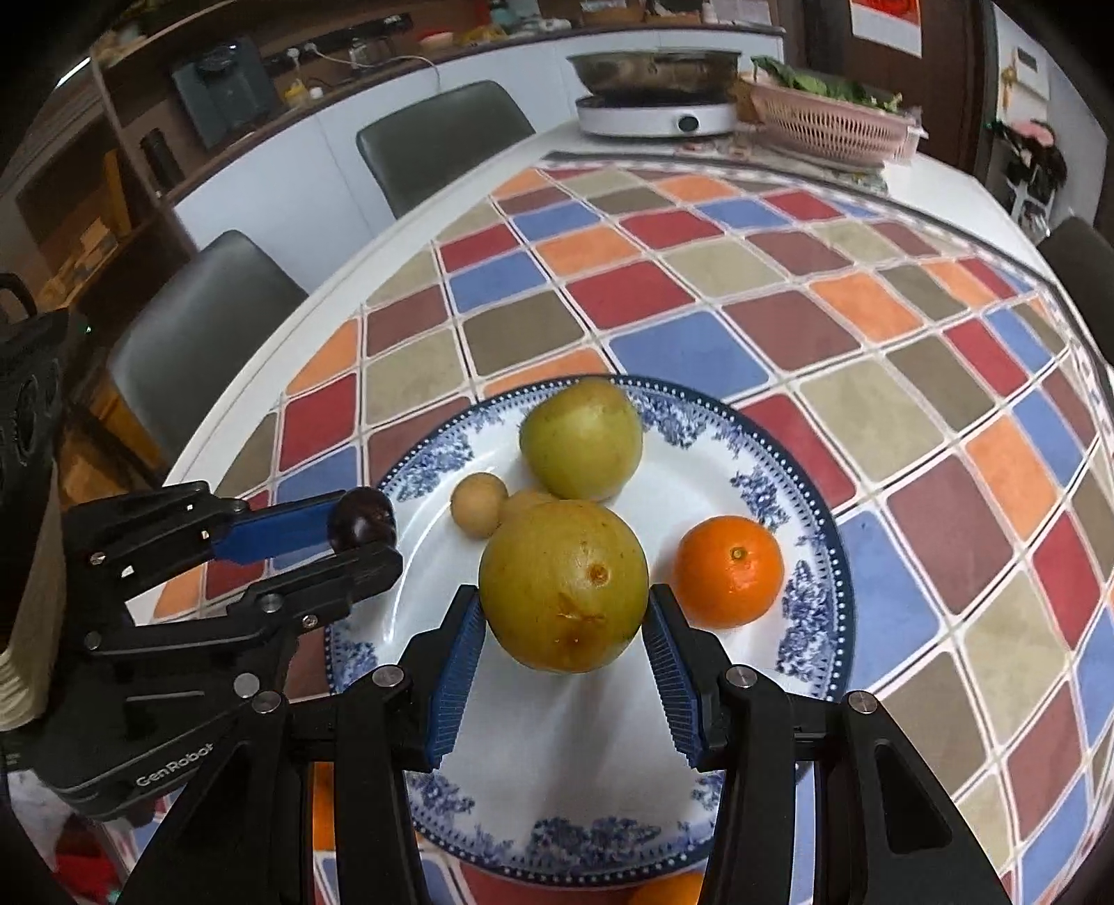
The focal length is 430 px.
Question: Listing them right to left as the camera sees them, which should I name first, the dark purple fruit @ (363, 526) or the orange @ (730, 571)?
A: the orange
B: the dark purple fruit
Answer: A

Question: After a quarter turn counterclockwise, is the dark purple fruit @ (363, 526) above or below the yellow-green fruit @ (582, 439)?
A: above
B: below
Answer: B

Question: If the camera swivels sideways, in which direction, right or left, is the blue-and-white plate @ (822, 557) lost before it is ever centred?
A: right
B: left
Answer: B

